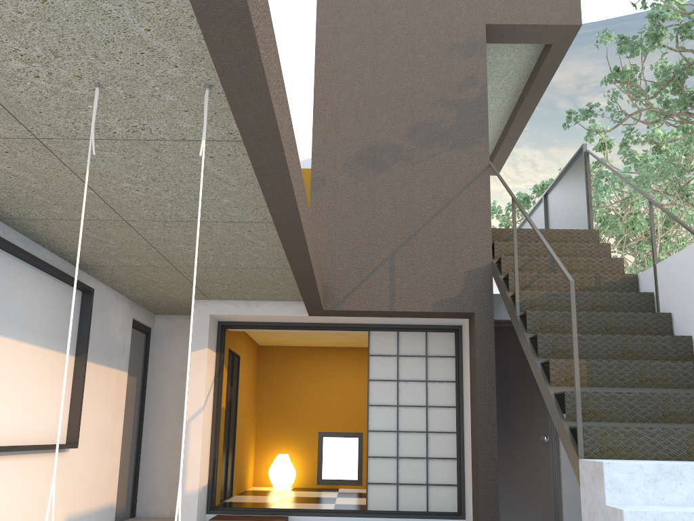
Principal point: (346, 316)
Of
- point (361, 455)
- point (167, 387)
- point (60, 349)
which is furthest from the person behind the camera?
point (361, 455)

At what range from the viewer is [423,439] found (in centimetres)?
613

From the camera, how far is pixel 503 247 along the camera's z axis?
18.7 ft

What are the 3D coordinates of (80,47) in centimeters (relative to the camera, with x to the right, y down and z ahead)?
(-91, -92, 205)

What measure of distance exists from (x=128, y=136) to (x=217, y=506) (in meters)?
4.61

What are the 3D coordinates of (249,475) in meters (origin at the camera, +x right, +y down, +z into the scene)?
(-1.36, 2.19, 8.31)

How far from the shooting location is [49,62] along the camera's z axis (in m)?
2.14

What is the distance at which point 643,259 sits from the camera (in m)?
12.8

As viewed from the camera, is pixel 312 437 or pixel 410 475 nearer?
pixel 410 475

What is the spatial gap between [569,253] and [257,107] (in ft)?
14.2

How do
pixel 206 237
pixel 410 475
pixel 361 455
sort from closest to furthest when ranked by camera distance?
pixel 206 237, pixel 410 475, pixel 361 455

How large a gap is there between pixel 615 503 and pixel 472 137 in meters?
3.96

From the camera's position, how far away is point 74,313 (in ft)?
15.7

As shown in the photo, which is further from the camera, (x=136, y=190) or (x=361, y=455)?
(x=361, y=455)

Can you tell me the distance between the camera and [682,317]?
4457 millimetres

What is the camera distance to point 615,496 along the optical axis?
3049mm

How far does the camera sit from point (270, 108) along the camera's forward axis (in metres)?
2.13

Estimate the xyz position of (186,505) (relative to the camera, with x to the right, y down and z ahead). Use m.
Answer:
(-1.50, 1.75, 5.57)

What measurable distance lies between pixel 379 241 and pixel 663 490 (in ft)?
11.1

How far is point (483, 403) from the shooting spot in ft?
17.8

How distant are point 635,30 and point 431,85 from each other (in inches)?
624

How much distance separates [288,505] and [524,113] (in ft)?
18.8

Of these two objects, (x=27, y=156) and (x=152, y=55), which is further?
(x=27, y=156)
